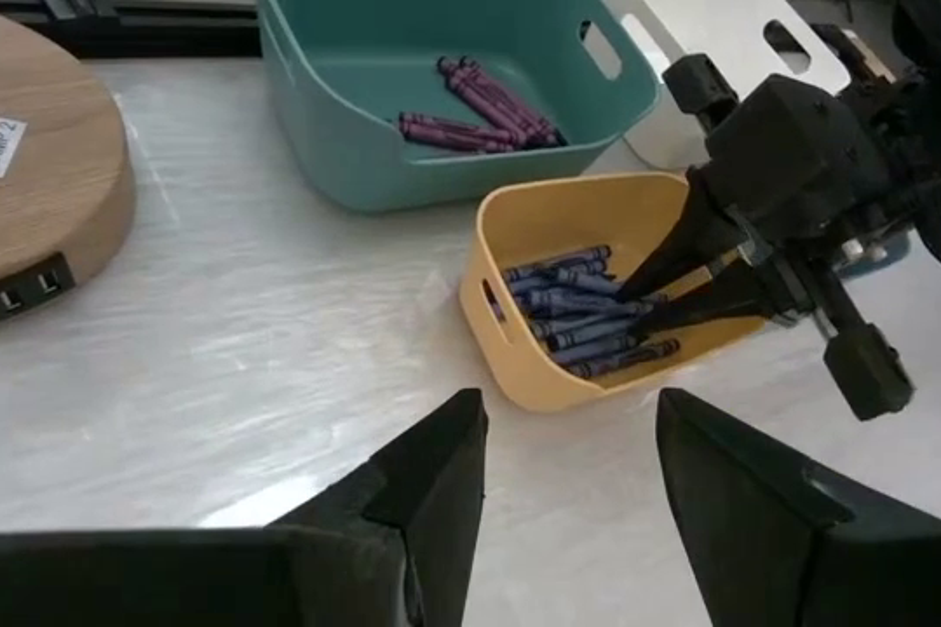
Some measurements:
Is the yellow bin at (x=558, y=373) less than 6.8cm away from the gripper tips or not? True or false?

False

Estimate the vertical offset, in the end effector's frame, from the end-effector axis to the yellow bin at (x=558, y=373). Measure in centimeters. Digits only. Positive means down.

4.8

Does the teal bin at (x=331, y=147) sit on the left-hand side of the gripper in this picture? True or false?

True

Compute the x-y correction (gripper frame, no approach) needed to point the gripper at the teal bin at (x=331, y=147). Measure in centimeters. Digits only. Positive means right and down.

(-9.5, -4.2)

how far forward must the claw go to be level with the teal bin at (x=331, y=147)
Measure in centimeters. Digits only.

16.6

